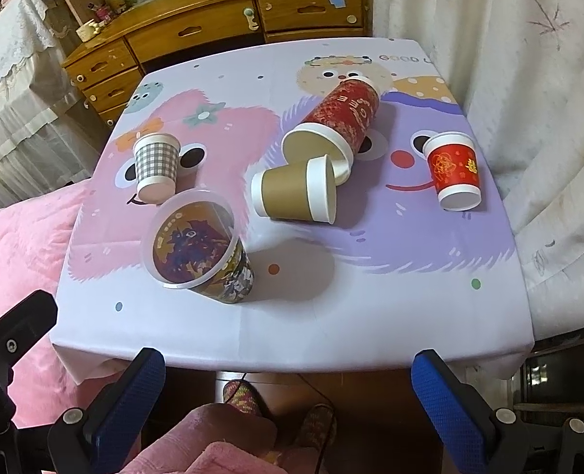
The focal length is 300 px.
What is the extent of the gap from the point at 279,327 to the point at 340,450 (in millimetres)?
876

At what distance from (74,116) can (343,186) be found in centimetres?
179.6

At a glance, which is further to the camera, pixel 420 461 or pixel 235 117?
pixel 420 461

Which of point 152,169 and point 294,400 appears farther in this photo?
point 294,400

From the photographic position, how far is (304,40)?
722mm

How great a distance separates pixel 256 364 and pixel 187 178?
0.35 metres

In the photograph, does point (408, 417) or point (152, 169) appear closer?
point (152, 169)

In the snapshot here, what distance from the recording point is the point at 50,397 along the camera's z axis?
18.94 inches

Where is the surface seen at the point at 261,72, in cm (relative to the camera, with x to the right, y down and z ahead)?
(-7.3, -41.2, 66.0)

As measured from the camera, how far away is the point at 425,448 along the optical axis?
2.787ft

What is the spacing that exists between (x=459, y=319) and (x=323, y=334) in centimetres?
19.0

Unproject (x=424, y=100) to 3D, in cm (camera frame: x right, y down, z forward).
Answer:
(28.1, -30.0, 55.3)

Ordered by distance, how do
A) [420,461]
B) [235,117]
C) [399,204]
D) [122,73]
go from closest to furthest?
[399,204] → [235,117] → [420,461] → [122,73]

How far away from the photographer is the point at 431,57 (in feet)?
2.04

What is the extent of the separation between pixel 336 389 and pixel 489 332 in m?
0.82

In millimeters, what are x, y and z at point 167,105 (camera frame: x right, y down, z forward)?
(-304, -336, 651)

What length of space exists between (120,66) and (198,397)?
167.1 cm

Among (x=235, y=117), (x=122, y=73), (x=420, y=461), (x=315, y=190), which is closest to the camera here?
(x=315, y=190)

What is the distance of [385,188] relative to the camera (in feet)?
1.50

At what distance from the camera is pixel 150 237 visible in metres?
0.30

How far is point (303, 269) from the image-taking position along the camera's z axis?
0.41 meters

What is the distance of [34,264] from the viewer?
66.1cm

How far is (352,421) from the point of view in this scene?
3.116ft
